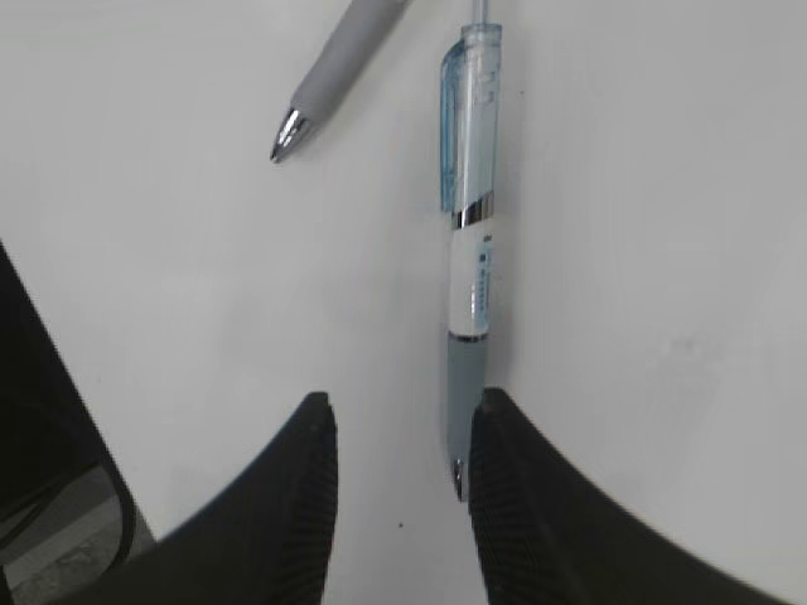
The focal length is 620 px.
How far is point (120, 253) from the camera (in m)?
0.197
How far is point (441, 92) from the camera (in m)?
0.173
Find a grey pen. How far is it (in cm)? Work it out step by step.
Position in the image: (337, 81)
Opposite edges: (315, 63), (350, 86)
Apparent size = √((350 - 315)² + (86 - 63)²) = 42 px
Actual size ≈ 1.1 cm
Depth = focal length · actual size / apparent size = 620 · 1.1 / 42 = 16.2 cm
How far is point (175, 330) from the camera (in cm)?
20.1
